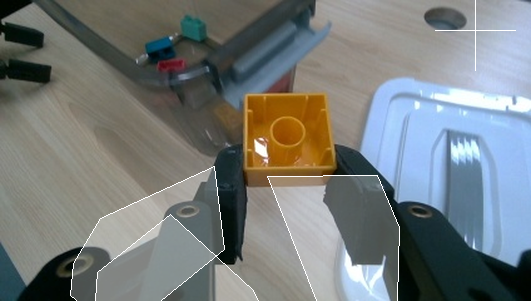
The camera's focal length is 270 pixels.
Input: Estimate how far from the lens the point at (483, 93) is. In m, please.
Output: 0.284 m.
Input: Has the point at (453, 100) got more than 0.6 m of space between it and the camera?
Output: No.
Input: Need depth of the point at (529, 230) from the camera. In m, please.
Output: 0.211 m.
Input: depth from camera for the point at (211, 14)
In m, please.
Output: 0.350 m.
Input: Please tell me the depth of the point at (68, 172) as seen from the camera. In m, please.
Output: 0.278 m.
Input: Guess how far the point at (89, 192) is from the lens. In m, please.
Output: 0.264 m.
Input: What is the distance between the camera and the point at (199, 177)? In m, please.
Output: 0.262 m.
